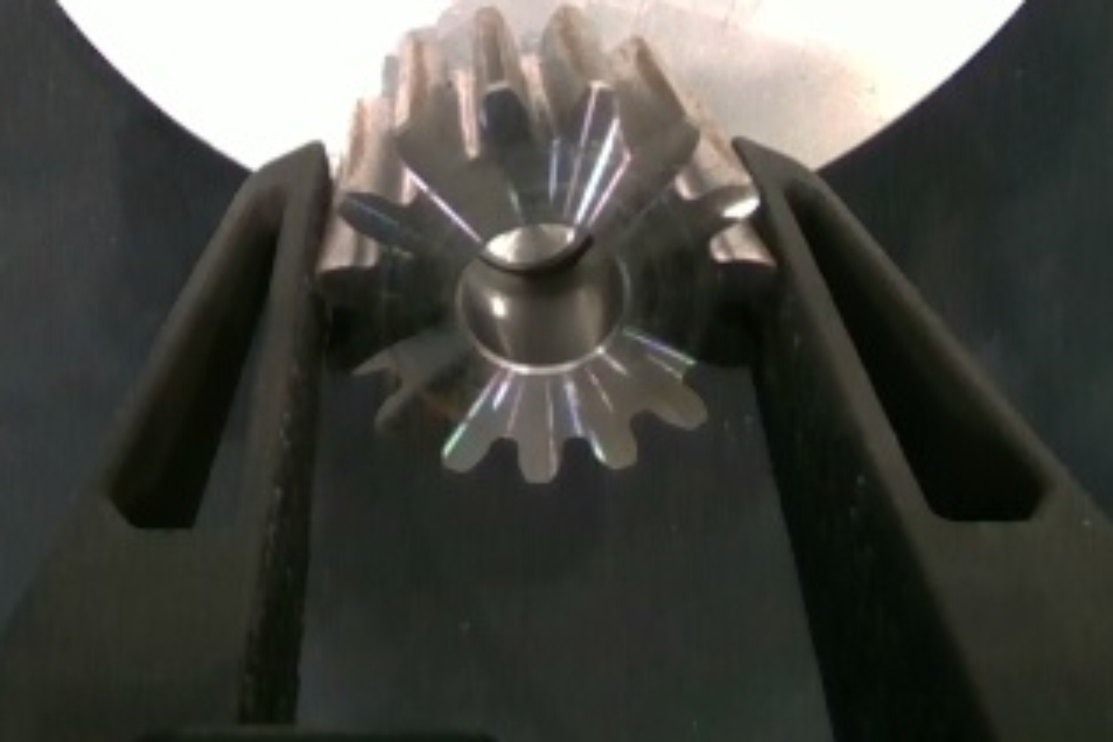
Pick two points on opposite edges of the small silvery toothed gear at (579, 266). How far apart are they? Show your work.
Actual size ≈ 3.8 cm
Endpoints: (340, 167), (712, 322)
Apparent size = sqrt((712 - 340)^2 + (322 - 167)^2) = 403 px
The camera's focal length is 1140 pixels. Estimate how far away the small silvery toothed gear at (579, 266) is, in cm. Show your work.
Depth = focal length * actual size / apparent size = 1140 * 3.8 / 403 = 10.7 cm
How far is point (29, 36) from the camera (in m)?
0.150
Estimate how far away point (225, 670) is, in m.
0.068
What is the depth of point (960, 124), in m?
0.144
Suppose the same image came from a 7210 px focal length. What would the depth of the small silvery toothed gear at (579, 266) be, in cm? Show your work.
Depth = focal length * actual size / apparent size = 7210 * 3.8 / 403 = 68.0 cm
